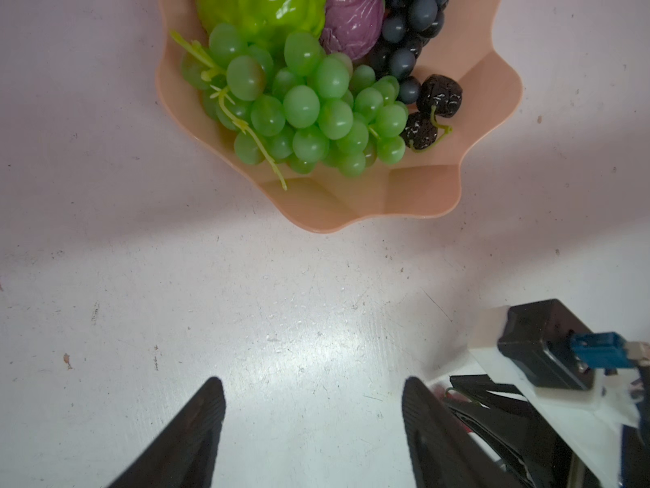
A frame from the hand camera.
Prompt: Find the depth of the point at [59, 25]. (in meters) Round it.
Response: roughly 0.17 m

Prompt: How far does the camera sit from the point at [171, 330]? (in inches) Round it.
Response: roughly 8 in

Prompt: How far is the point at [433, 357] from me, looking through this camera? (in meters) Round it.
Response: roughly 0.28 m

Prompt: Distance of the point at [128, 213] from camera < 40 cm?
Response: yes

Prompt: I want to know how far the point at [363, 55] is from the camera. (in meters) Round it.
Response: roughly 0.21 m

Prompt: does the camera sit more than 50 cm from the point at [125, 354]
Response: no

